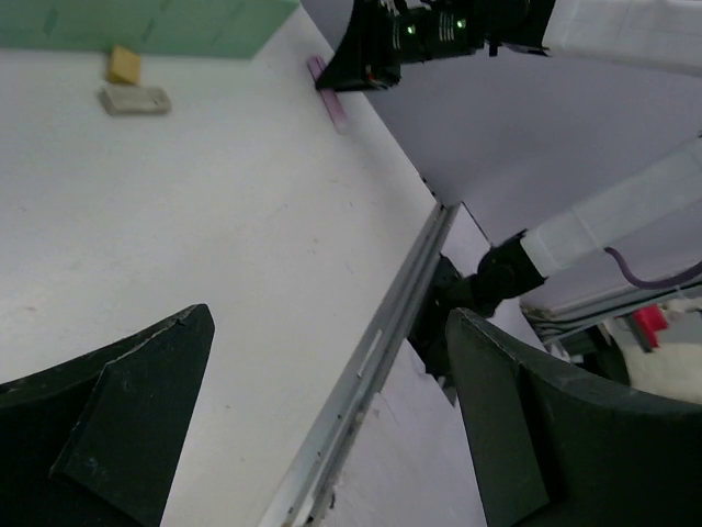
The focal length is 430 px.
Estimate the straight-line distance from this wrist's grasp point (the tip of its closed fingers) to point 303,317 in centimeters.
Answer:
25.5

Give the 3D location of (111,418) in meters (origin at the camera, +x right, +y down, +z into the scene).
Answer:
(-0.048, 0.031, 0.088)

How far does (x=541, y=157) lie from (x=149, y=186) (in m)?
0.628

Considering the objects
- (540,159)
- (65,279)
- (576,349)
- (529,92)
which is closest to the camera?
(65,279)

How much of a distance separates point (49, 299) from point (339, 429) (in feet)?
0.813

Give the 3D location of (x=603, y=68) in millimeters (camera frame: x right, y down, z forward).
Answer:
(380, -290, 620)

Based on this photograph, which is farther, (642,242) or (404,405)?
(642,242)

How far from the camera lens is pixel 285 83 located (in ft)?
1.752

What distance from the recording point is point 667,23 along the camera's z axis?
1.242ft

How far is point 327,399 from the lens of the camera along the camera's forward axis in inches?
15.14

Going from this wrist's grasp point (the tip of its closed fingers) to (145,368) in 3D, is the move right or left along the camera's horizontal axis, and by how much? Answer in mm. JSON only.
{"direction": "left", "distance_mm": 42}

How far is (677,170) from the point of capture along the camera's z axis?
402 mm

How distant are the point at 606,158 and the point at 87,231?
28.68 inches

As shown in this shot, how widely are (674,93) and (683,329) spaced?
53.12 inches

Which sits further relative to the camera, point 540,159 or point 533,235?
point 540,159

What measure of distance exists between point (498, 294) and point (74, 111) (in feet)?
1.490

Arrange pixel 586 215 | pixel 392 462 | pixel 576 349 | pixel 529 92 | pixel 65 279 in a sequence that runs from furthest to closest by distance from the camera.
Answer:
pixel 576 349
pixel 529 92
pixel 586 215
pixel 392 462
pixel 65 279

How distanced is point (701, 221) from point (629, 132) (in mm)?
189

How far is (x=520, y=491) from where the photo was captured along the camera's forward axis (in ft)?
0.288

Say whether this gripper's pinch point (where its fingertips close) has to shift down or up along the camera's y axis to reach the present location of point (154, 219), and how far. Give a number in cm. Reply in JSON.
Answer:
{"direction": "up", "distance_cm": 5.4}

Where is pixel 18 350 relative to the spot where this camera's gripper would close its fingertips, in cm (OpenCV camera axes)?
(-17.2, 2.9, 8.3)

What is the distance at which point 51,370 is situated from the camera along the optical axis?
8.9 centimetres

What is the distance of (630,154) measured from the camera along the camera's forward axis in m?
0.666

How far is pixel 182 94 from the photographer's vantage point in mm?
398

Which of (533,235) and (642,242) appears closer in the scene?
(533,235)

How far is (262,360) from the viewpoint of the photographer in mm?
349

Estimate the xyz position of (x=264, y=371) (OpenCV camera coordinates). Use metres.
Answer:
(-0.063, 0.083, 0.346)
